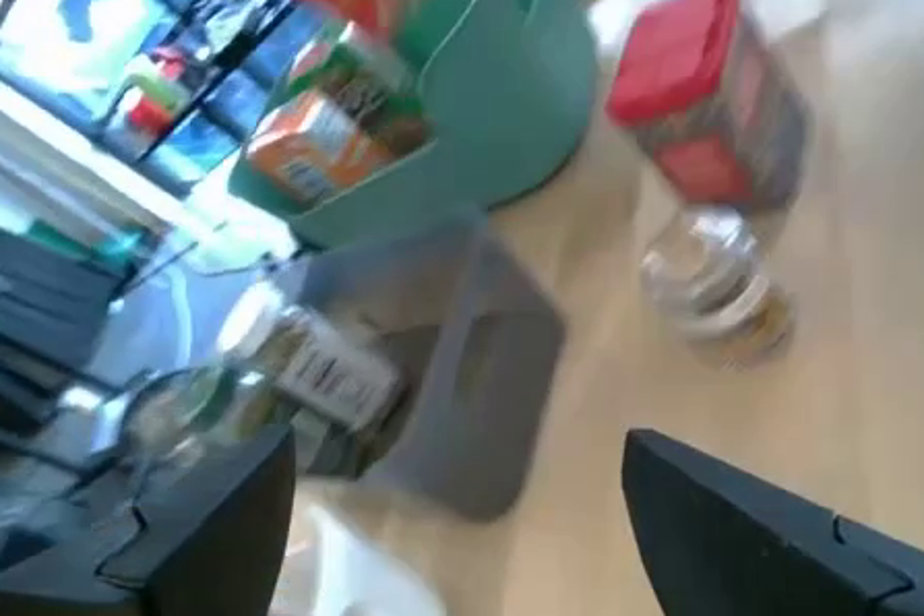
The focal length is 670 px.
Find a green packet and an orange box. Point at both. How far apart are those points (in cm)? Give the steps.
Green packet: at (350, 67), depth ≈ 50.8 cm
Orange box: at (313, 149), depth ≈ 47.2 cm
Difference in the image plane ≈ 7.7 cm
Depth difference = 50.8 - 47.2 = 3.6 cm
Distance = √(difference in the image plane² + depth difference²) = √(7.7² + 3.6²) = 8.5 cm
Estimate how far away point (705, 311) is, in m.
0.246
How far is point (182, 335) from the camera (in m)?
3.580
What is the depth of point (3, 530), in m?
2.511
